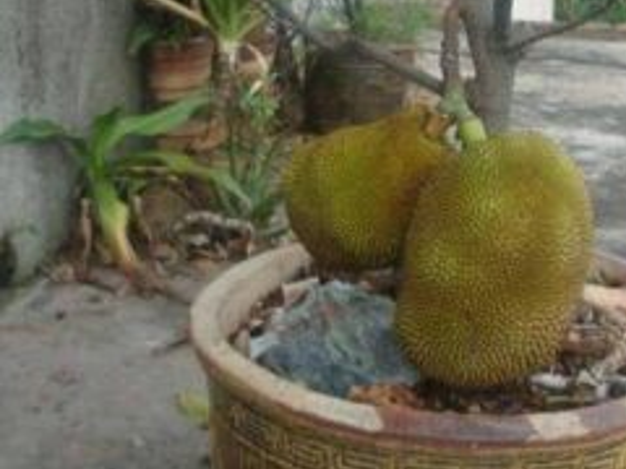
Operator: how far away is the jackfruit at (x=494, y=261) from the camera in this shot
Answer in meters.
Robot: 2.121 m
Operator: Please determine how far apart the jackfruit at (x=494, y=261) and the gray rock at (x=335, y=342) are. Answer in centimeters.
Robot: 30.0 cm
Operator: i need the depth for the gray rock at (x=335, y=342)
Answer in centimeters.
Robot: 233.9 cm
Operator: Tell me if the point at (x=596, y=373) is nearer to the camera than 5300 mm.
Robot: yes
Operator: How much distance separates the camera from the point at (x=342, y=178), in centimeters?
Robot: 228.6 cm
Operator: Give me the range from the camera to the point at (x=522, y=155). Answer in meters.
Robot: 2.178 m
